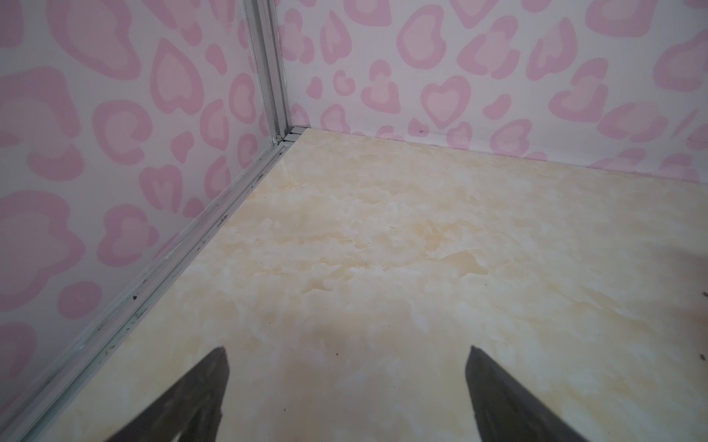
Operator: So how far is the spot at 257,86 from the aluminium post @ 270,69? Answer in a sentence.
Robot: In the real scene, the spot at 257,86 and the aluminium post @ 270,69 are separated by 35mm, point to point.
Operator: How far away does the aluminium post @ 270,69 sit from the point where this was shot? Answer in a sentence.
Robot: The distance between the lens and the aluminium post @ 270,69 is 419mm.
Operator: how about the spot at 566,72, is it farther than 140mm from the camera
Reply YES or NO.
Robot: YES.
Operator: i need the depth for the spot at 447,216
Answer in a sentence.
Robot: From the look of it, the spot at 447,216 is 293mm from the camera.
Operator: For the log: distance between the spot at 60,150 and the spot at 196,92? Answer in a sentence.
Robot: The distance separating the spot at 60,150 and the spot at 196,92 is roughly 157mm.
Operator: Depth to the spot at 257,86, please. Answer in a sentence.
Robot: The z-distance from the camera to the spot at 257,86 is 429mm.
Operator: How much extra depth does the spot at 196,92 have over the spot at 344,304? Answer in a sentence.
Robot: Along the optical axis, the spot at 196,92 lies beyond the spot at 344,304 by 104mm.
